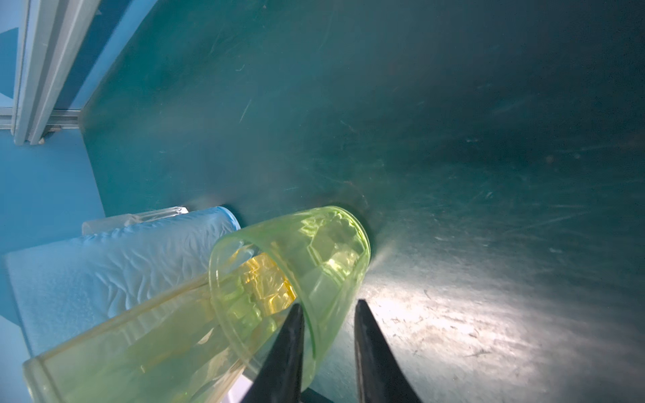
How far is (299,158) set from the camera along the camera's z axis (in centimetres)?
17.5

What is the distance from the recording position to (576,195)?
0.095 metres

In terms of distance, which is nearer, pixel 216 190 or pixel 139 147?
pixel 216 190

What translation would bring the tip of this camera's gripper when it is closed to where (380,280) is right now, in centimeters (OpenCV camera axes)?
(3.9, 1.0, 6.1)

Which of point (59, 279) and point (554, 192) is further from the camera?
point (59, 279)

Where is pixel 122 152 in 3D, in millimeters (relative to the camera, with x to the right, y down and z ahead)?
(-346, -52, 389)

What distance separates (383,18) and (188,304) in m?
0.193

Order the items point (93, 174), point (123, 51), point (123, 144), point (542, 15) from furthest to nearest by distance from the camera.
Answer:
1. point (93, 174)
2. point (123, 144)
3. point (123, 51)
4. point (542, 15)

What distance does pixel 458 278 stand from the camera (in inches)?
4.99

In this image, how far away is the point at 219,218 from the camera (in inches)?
9.04

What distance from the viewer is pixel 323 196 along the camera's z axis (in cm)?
16.8

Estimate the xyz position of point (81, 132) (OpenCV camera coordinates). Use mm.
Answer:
(-559, -112, 522)

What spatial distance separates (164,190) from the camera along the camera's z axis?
1.061ft

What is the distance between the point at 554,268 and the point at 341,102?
134 millimetres

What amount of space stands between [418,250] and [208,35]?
0.243 meters

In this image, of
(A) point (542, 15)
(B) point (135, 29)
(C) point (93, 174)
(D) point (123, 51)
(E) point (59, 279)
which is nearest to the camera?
(A) point (542, 15)

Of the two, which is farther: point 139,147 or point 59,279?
point 139,147

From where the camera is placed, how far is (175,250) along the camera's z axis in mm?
186

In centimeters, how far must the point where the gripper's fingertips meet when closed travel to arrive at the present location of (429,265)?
7.5

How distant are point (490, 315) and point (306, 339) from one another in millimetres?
102

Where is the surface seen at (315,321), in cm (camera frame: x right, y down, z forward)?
(-0.3, 4.9, 8.8)

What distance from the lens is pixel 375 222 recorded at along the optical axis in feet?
0.488

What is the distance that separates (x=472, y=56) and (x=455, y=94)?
1.6cm

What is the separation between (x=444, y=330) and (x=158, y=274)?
0.654 feet

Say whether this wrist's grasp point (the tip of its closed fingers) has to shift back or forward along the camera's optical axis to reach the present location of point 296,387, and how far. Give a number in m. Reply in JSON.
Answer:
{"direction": "back", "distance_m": 0.024}

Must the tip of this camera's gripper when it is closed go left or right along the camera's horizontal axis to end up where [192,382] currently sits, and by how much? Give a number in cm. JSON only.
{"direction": "left", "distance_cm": 6.7}

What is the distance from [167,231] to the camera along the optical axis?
191 millimetres
